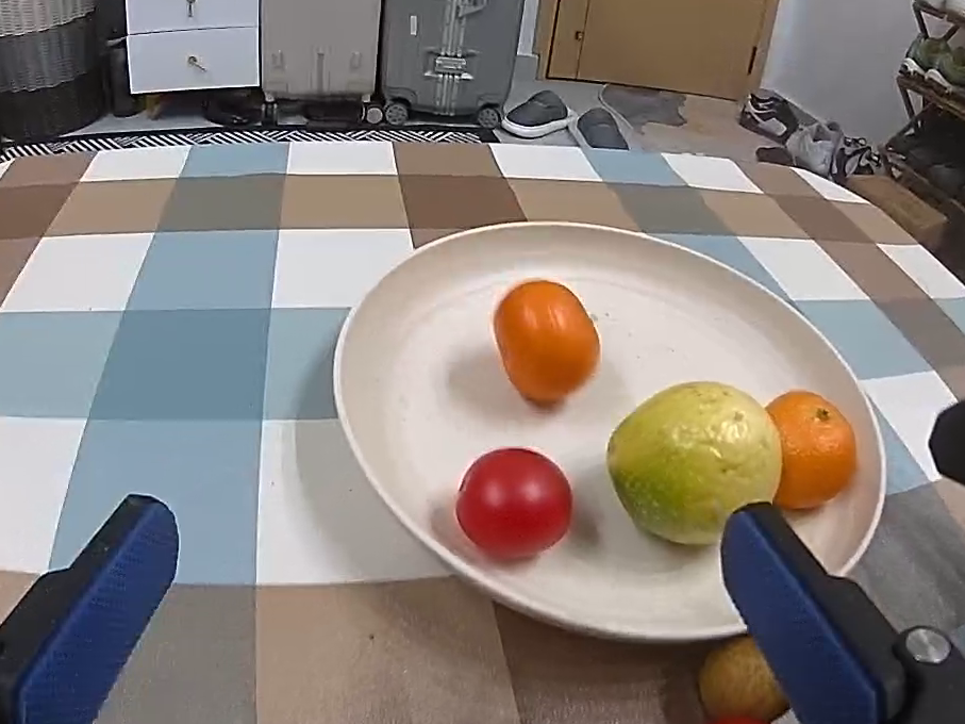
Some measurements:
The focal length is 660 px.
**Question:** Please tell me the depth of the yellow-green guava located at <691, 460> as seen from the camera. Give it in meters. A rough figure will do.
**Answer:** 0.16

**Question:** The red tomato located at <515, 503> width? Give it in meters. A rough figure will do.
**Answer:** 0.03

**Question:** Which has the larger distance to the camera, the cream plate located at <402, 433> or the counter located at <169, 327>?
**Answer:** counter

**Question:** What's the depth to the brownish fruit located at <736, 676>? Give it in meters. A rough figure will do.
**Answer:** 0.13

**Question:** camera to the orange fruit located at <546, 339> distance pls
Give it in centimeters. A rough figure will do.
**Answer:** 22

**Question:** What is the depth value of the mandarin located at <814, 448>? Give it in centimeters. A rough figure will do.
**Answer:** 18

